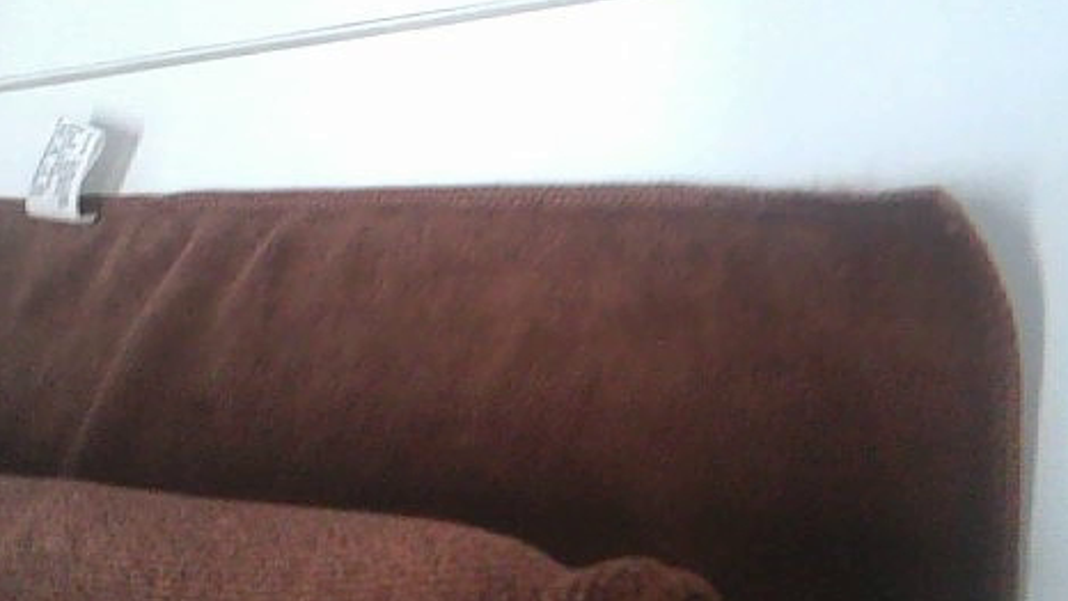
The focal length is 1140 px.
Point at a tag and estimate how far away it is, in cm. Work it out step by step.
Pixel: (65, 168)
Edges: (58, 221), (71, 119)
Apparent size = sqrt((71 - 58)**2 + (221 - 119)**2) = 103 px
Physical size ~ 2.9 cm
Depth = focal length * physical size / apparent size = 1140 * 2.9 / 103 = 32.1 cm
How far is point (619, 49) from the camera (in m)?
0.248
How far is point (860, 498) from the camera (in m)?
0.203
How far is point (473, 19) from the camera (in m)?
0.270
